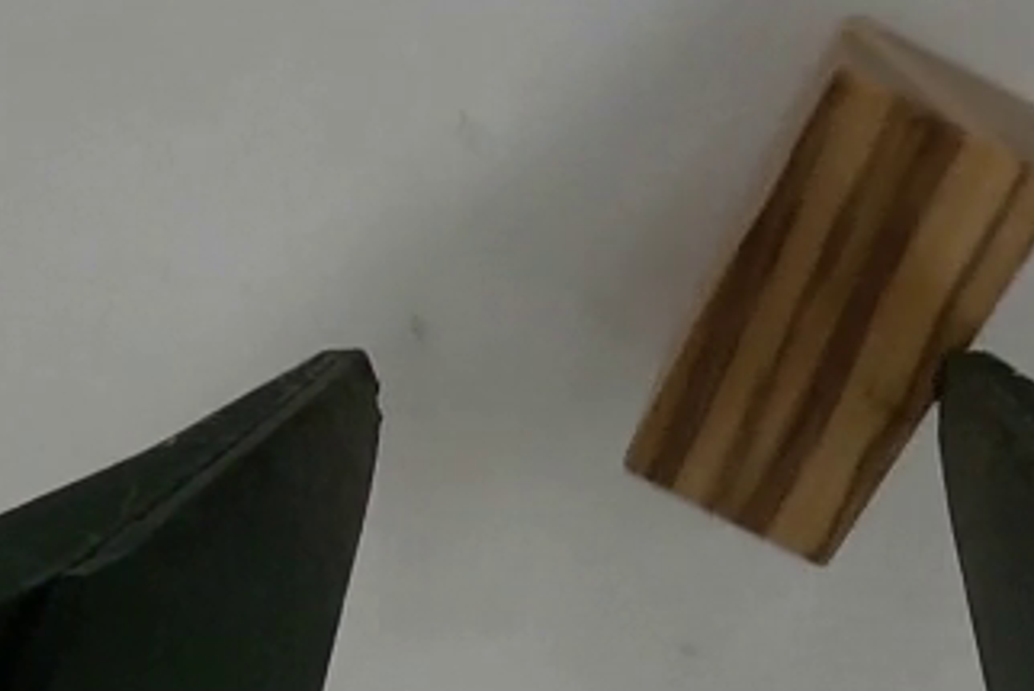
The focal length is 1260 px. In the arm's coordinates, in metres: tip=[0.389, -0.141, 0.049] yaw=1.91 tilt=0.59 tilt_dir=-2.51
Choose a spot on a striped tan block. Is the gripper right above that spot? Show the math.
Striped tan block: pixel (849, 290)
Where the gripper would land: (654, 365)
Offset right in the image: about 0.023 m
Offset up in the image: about 0.012 m
Image right, in the arm's axes = (cos(yaw), sin(yaw)) = (cos(1.91), sin(1.91)) = (-0.333, 0.943)
Image up, in the arm's axes = (-sin(yaw), cos(yaw)) = (-0.943, -0.333)
Move = offset right * image right + offset up * image up = 0.023 * (-0.333, 0.943) + 0.012 * (-0.943, -0.333) = (-0.019, 0.018) m
New position = tip + move = (0.389, -0.141) + (-0.019, 0.018) = (0.370, -0.123) m
Distance to move = sqrt((-0.019)^2 + 0.018^2) = 0.026 m
Lined up (within 0.02 m)? 0.026 >= 0.02, so no
